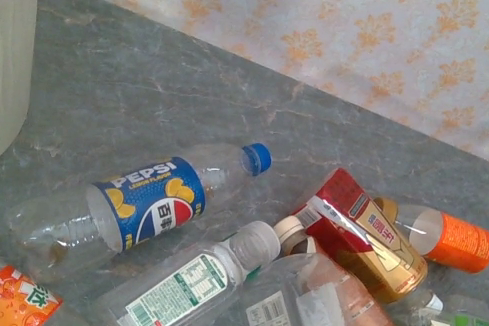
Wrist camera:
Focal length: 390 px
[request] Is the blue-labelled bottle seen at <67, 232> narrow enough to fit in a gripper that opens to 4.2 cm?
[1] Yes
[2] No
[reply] [2]
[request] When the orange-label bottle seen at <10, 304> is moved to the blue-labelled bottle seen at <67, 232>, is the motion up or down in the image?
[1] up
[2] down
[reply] [1]
